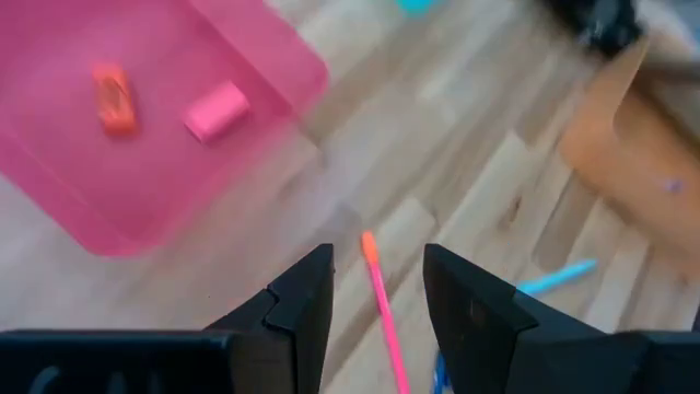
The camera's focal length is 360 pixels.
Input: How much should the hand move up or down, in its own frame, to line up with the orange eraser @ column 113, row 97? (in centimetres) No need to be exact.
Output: It's 4 cm up in the gripper's frame.
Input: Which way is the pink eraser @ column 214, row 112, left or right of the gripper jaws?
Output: Confirmed: left.
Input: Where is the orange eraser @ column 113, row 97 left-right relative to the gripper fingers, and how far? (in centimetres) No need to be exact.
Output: 19 cm left, approximately.
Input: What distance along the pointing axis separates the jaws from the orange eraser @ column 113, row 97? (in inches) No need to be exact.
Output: About 7 in, forward only.
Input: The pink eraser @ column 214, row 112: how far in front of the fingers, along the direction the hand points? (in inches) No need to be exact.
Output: About 7 in, forward only.
